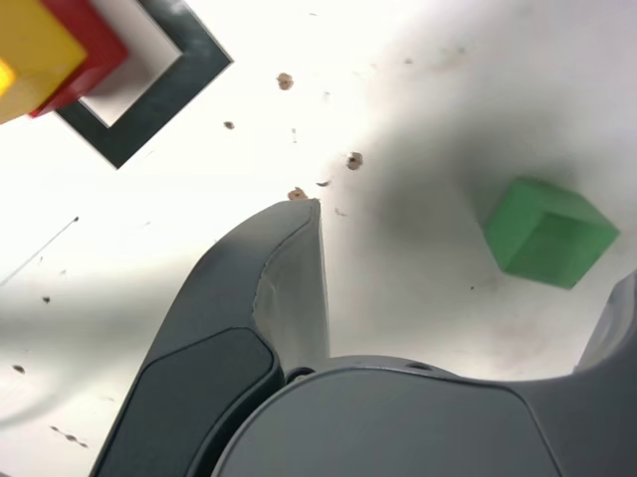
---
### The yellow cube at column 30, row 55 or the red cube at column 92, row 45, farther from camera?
the red cube

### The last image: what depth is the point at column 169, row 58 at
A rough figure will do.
19 centimeters

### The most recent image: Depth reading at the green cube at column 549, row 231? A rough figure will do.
19 centimeters

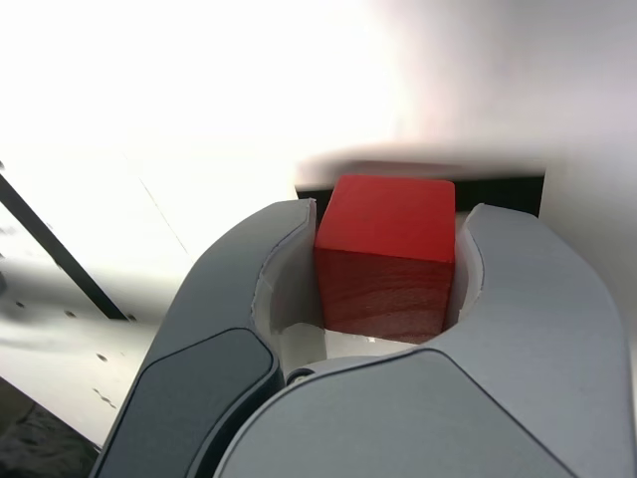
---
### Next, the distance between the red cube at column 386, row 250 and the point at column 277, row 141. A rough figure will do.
8 centimeters

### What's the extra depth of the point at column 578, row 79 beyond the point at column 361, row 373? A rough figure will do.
6 centimeters

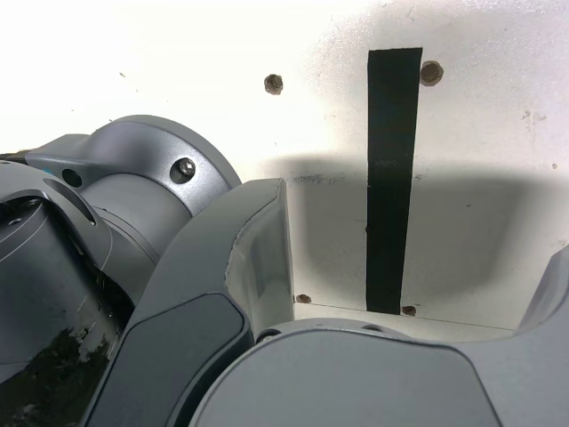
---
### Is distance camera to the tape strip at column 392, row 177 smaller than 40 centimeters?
yes

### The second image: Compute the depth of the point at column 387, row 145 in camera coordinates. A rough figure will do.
15 centimeters

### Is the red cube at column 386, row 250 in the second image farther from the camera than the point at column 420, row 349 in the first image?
no

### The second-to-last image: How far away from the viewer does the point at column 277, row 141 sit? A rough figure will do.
16 centimeters

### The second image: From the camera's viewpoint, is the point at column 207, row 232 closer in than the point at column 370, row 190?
no

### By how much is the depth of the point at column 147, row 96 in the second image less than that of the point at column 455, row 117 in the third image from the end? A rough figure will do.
4 centimeters

